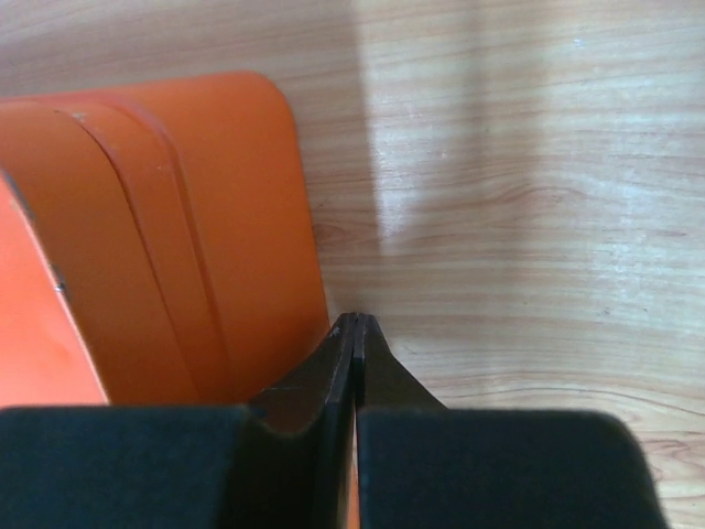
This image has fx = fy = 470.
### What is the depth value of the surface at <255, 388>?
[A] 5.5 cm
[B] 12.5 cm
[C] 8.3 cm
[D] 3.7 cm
B

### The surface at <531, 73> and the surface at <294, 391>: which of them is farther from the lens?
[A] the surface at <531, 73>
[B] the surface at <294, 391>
A

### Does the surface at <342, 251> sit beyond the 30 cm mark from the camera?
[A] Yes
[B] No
B

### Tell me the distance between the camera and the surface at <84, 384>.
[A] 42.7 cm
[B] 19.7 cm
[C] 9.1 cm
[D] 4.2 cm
C

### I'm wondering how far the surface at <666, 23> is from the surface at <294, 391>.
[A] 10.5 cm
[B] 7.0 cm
A

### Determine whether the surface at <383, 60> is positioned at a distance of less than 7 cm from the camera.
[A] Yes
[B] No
B

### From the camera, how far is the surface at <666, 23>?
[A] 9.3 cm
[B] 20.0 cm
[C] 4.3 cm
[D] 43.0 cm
A

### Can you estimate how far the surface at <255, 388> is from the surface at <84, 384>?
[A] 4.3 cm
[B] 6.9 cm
A

